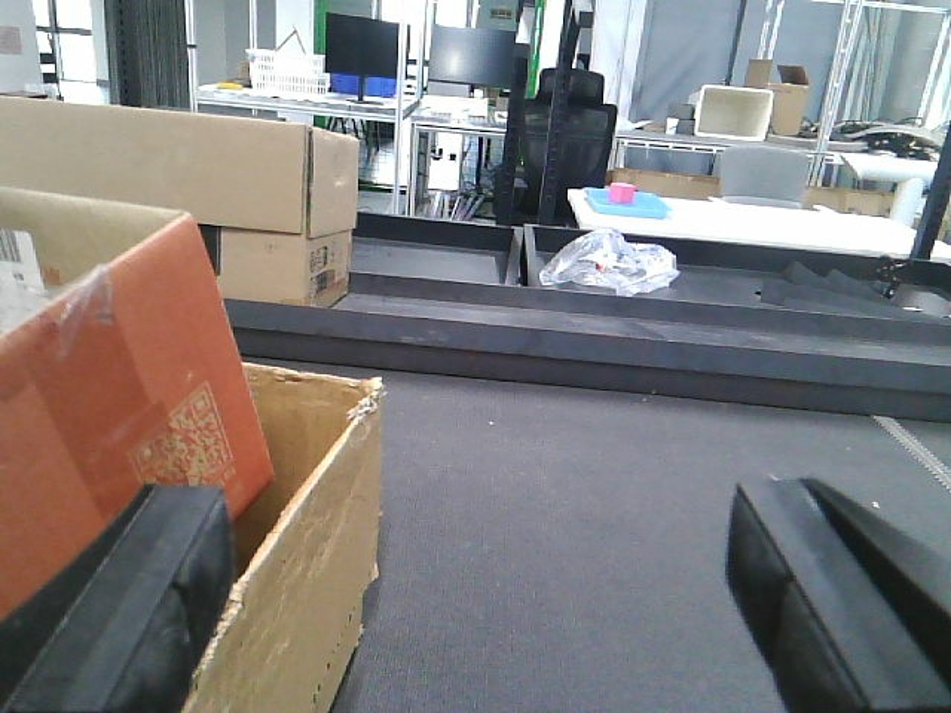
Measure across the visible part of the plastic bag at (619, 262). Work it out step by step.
Actual size ≈ 27.4 cm
Opposite edges: (557, 254), (678, 271)
Apparent size = sqrt((678 - 557)^2 + (271 - 254)^2) = 122 px
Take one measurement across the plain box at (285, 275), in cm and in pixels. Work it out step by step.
Actual size ≈ 8.8 cm
Opposite edges: (285, 235), (285, 302)
Apparent size = 302 - 235 = 67 px
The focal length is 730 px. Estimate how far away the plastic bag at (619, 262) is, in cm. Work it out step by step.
Distance from the camera = focal length * actual size / apparent size = 730 * 27.4 / 122 = 164.0 cm
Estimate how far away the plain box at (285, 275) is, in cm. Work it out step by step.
Distance from the camera = focal length * actual size / apparent size = 730 * 8.8 / 67 = 95.9 cm
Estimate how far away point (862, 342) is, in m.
1.152
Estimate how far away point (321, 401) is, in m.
0.473
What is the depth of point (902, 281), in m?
1.844
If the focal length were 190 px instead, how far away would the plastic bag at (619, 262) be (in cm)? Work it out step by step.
Distance from the camera = focal length * actual size / apparent size = 190 * 27.4 / 122 = 42.7 cm
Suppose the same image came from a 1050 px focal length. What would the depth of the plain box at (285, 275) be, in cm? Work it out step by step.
Distance from the camera = focal length * actual size / apparent size = 1050 * 8.8 / 67 = 137.9 cm
